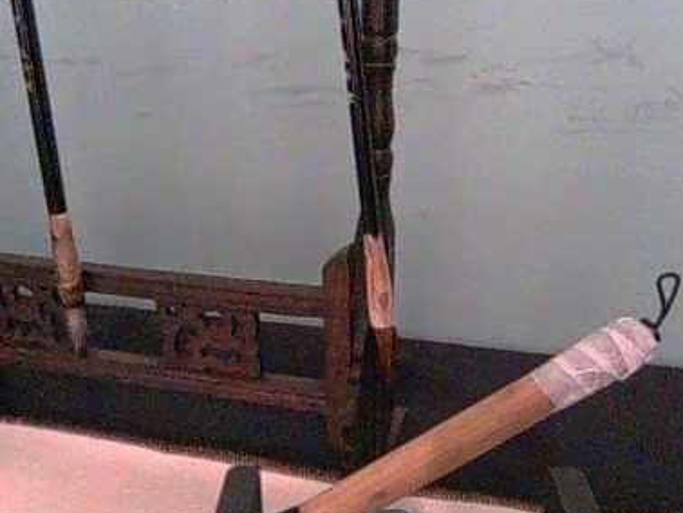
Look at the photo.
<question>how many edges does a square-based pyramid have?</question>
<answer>A square-based pyramid has eight edges.</answer>
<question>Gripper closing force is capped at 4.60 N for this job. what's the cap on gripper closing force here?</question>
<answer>The gripper closing force is capped at 4.60 N.</answer>
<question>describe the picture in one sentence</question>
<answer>Two dark-handled brushes hang by a carved dark wooden stand against a pale wall, with a thick wooden handle wrapped in whitish tape and ending in a black loop in the foreground.</answer>
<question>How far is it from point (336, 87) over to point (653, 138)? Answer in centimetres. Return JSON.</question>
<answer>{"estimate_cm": 18.4}</answer>
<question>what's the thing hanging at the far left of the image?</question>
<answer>It's a brush with a dark handle, hanging tip down.</answer>
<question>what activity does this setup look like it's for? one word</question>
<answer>Calligraphy</answer>
